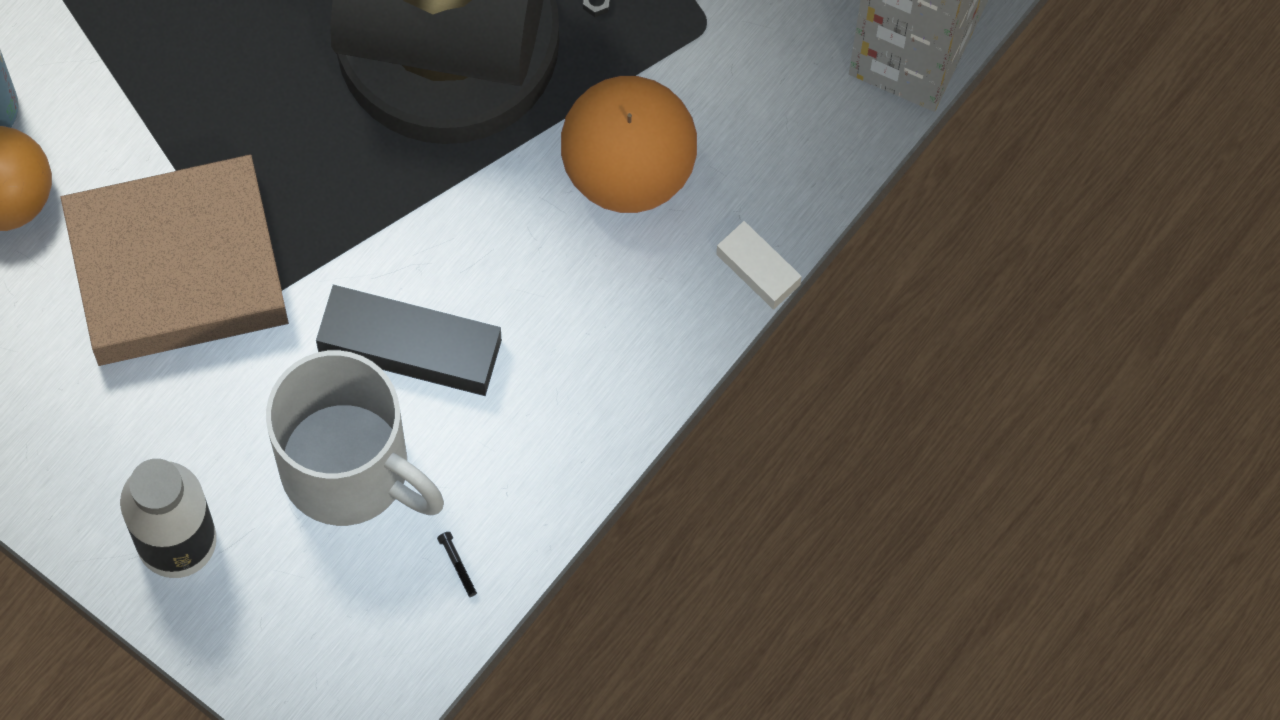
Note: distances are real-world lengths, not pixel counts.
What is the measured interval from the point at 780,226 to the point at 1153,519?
969mm

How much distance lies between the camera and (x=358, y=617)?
239.5 cm

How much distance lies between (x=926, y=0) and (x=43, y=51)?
0.563 meters

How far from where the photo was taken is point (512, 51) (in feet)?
7.808

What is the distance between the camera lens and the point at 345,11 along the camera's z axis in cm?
238.1

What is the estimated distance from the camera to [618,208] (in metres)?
2.438

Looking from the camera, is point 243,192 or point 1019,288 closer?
point 243,192

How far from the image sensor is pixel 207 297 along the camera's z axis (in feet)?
7.936

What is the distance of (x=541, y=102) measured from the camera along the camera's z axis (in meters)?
2.498

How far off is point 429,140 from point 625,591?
919mm

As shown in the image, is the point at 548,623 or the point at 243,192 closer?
the point at 243,192

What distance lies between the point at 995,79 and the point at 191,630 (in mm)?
1293

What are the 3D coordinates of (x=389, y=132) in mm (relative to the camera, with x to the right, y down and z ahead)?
(-156, -141, 2490)

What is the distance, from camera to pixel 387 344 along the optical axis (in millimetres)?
2421

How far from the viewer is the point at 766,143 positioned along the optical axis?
2492 mm

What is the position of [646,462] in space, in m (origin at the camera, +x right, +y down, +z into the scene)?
(0.004, 0.062, 2.427)
